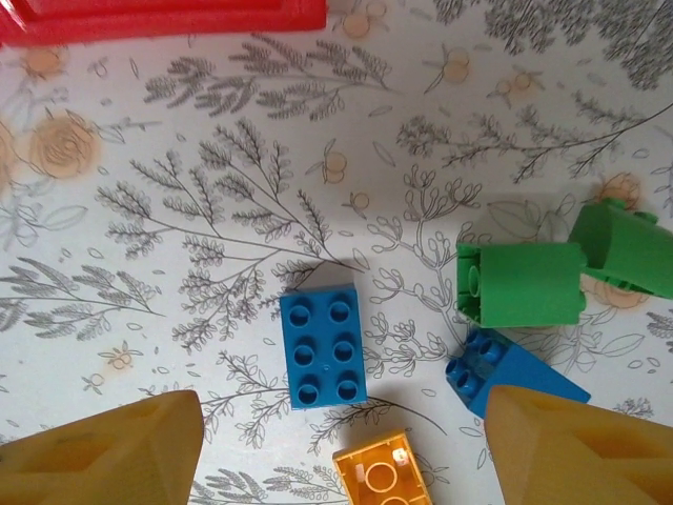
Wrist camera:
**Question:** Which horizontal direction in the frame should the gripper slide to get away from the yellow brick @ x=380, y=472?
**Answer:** Left

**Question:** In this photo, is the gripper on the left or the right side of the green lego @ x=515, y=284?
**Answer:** Left

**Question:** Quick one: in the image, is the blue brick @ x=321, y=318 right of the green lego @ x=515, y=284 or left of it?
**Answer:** Left

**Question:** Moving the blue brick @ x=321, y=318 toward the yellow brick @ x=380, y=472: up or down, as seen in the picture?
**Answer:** Down

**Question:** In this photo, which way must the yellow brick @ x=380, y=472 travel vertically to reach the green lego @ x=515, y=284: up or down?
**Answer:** Up

